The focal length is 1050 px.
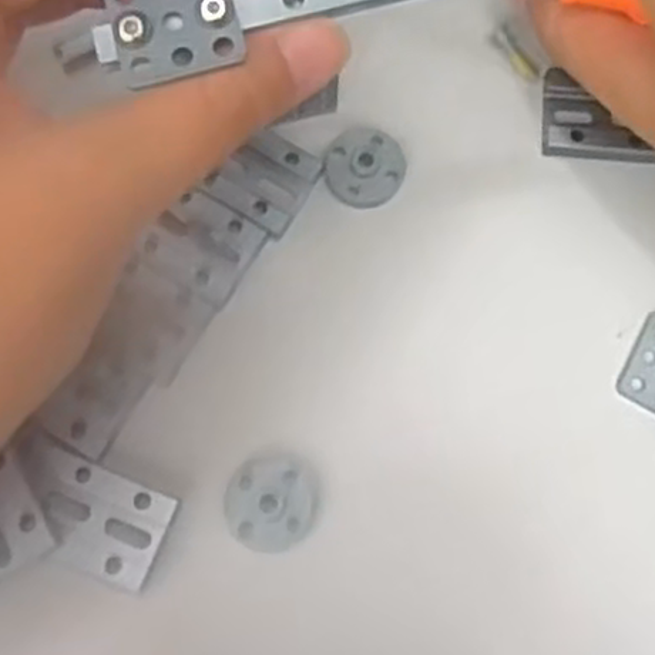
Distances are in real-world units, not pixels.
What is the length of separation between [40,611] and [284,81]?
5.75 inches

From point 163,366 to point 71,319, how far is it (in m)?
0.076

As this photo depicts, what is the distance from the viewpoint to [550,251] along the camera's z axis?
285mm

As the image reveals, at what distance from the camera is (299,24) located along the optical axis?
20.4 cm

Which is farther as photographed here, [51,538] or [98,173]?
[51,538]

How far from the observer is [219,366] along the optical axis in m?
0.275

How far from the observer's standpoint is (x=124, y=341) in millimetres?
268

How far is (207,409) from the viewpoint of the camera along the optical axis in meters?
0.273

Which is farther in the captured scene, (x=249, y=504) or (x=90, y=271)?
(x=249, y=504)

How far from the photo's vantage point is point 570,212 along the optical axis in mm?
284

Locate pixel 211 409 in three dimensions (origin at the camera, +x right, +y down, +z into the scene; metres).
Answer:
(-0.030, 0.020, 0.274)

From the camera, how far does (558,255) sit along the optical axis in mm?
284

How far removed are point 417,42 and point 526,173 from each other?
0.049m

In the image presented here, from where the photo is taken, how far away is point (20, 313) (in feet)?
0.624

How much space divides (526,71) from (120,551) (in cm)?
16.6

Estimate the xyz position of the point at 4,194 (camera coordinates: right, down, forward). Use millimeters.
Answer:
(-56, -23, 182)

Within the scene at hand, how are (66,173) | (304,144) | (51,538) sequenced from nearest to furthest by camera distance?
(66,173), (51,538), (304,144)

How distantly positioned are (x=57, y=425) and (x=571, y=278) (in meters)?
0.138

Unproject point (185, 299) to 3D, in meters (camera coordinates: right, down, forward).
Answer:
(-0.036, -0.007, 0.271)

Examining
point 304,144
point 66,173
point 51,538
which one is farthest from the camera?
point 304,144

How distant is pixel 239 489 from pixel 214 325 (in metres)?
0.042

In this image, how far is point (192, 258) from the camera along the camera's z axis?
27.1cm

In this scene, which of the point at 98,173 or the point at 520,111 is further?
the point at 520,111
